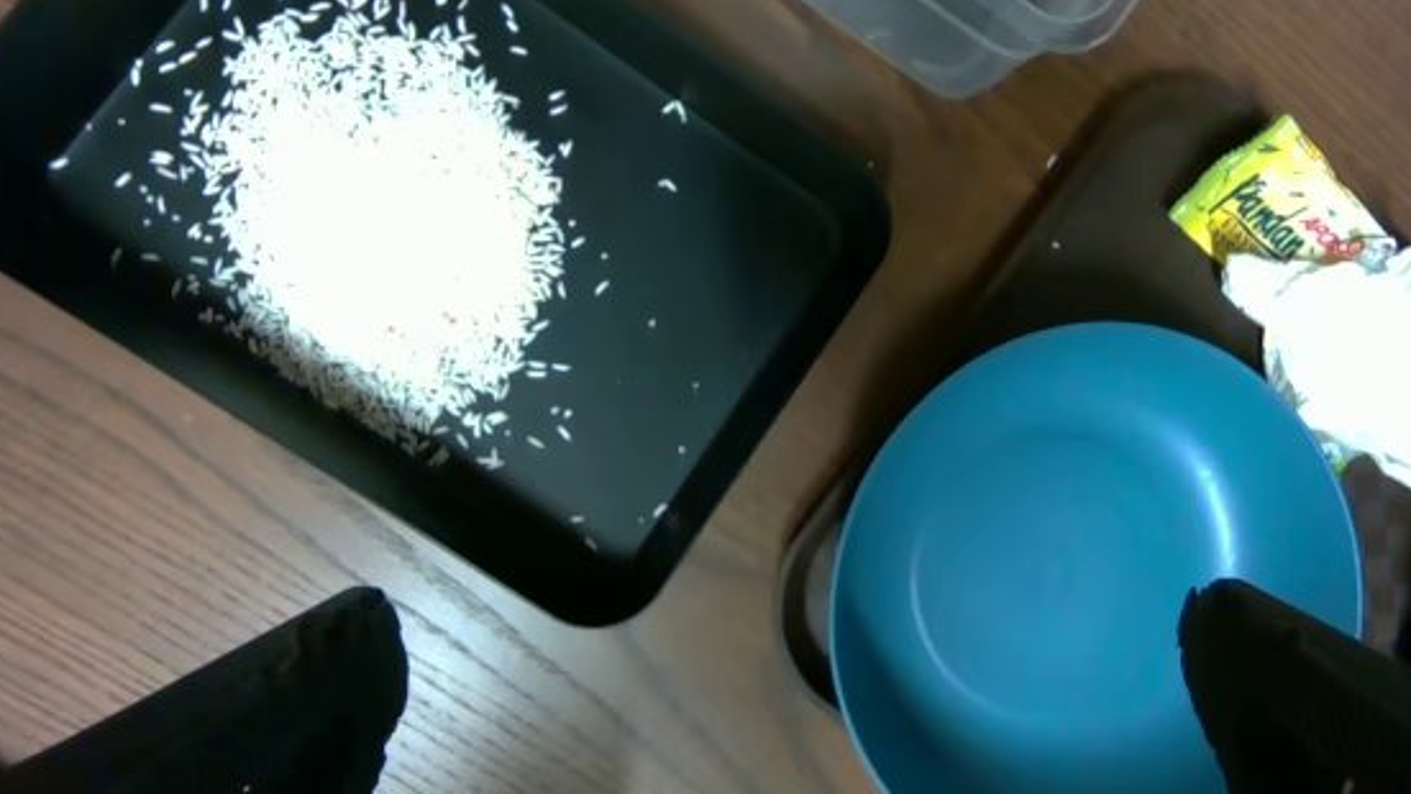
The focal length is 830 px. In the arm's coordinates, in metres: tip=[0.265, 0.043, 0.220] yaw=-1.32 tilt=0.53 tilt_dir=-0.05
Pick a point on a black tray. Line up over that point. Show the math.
Black tray: pixel (733, 259)
Going straight down, the gripper lands at: (685, 448)
Gap right in the picture: about 0.019 m
Gap up in the picture: about 0.073 m
Picture right, in the arm's axes = (cos(yaw), sin(yaw)) = (cos(-1.32), sin(-1.32)) = (0.248, -0.969)
Picture up, in the arm's axes = (-sin(yaw), cos(yaw)) = (0.969, 0.248)
Move = gap right * picture right + gap up * picture up = 0.019 * (0.248, -0.969) + 0.073 * (0.969, 0.248) = (0.075, 0.000) m
Target = tip + move = (0.265, 0.043) + (0.075, 0.000) = (0.340, 0.043) m
Distance to move = sqrt(0.075^2 + 0.000^2) = 0.075 m
Already lined up (within 0.02 m)? 0.075 >= 0.02, so no
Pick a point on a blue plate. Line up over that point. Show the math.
Blue plate: pixel (1102, 475)
Going straight down, the gripper lands at: (685, 448)
Gap right in the picture: about 0.170 m
Gap up in the picture: about -0.013 m
Picture right, in the arm's axes = (cos(yaw), sin(yaw)) = (cos(-1.32), sin(-1.32)) = (0.248, -0.969)
Picture up, in the arm's axes = (-sin(yaw), cos(yaw)) = (0.969, 0.248)
Move = gap right * picture right + gap up * picture up = 0.170 * (0.248, -0.969) + (-0.013) * (0.969, 0.248) = (0.030, -0.168) m
Target = tip + move = (0.265, 0.043) + (0.030, -0.168) = (0.295, -0.125) m
Distance to move = sqrt(0.030^2 + (-0.168)^2) = 0.171 m
Already lined up (within 0.02 m)? 0.171 >= 0.02, so no
